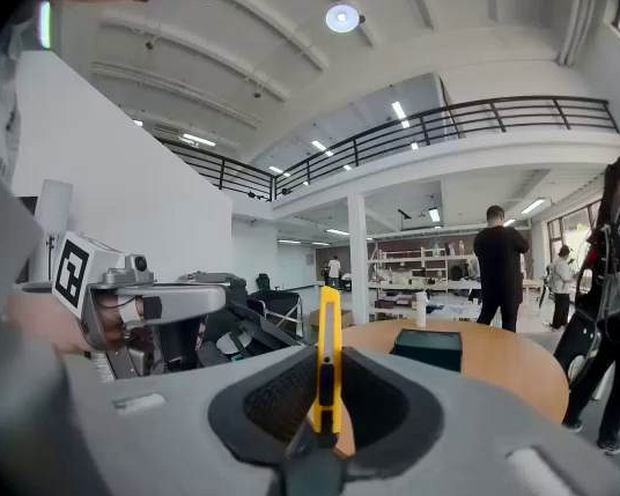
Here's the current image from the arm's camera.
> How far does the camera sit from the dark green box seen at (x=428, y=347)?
about 439 millimeters
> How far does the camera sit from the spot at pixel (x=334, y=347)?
about 105 millimeters
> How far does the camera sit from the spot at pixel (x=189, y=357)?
about 172 millimeters
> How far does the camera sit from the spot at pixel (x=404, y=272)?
about 2484 millimeters
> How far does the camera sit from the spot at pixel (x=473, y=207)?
about 2932 millimeters
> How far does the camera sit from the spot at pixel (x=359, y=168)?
about 2659 millimeters
